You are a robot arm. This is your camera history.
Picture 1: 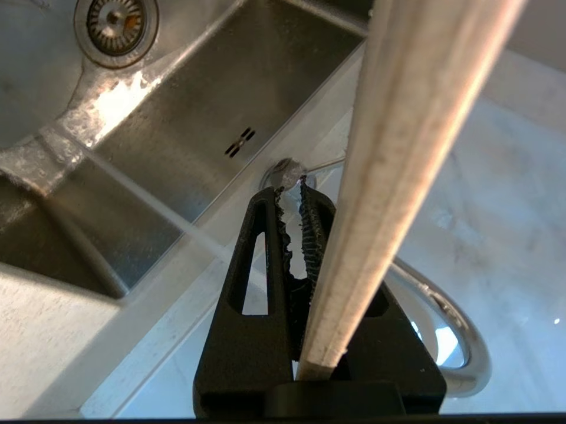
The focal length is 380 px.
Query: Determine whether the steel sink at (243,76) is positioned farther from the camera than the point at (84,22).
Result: Yes.
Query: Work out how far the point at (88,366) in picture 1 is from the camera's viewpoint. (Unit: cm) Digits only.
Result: 44.3
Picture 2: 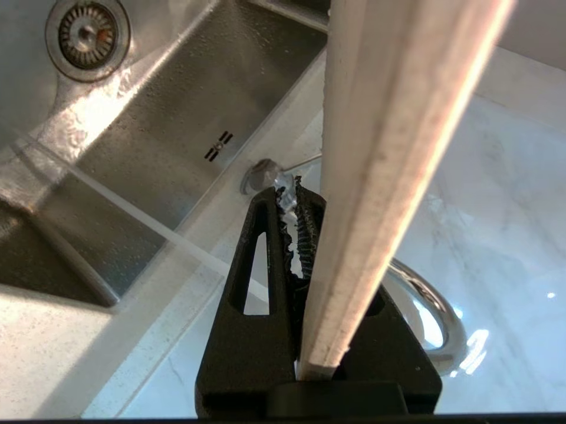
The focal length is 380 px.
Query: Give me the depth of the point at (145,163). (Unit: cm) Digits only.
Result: 52.3
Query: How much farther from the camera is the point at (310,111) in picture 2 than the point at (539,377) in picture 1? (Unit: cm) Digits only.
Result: 12.8
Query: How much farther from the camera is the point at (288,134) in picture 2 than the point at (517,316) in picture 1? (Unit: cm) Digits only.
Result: 8.3
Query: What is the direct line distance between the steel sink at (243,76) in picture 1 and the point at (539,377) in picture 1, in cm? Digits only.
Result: 53.5
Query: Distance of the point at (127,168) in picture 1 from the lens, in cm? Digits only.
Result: 51.2
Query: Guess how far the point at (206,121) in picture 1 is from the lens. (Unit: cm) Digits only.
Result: 52.7
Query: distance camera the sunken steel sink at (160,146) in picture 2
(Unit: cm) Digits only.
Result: 52.9
